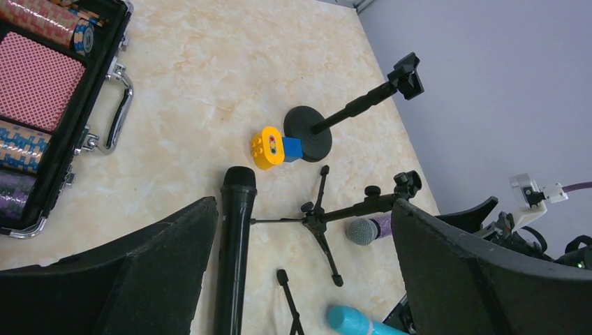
Operator: Which side would I find the black microphone near (239, 191) on relative to my fingers, left or right?
Robot: left
Operator: If the gripper moves 0.3 meters in the direction it points, is it still short of the black microphone near (239, 191), or not? Return a boolean.
Robot: false
